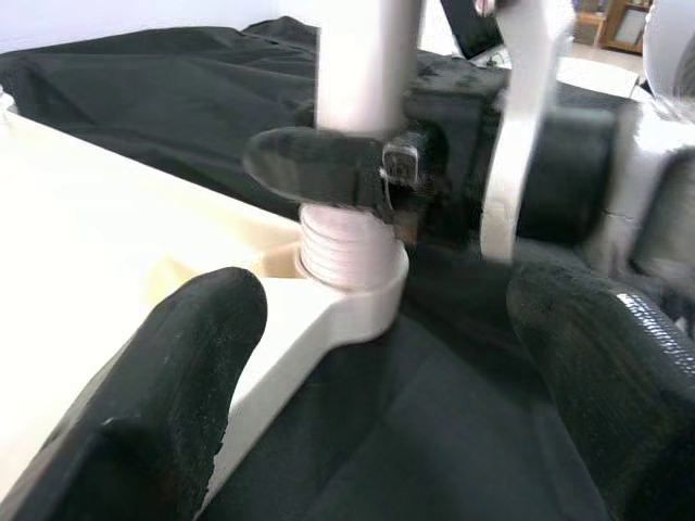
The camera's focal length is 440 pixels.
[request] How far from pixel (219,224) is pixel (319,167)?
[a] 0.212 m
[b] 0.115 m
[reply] b
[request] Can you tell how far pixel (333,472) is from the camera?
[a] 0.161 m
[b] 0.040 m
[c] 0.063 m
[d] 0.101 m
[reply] a
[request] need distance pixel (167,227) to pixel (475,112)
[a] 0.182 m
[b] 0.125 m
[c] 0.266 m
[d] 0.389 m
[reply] a
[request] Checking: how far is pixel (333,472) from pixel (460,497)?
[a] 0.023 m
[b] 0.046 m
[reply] b
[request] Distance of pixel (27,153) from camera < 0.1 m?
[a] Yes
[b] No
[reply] b
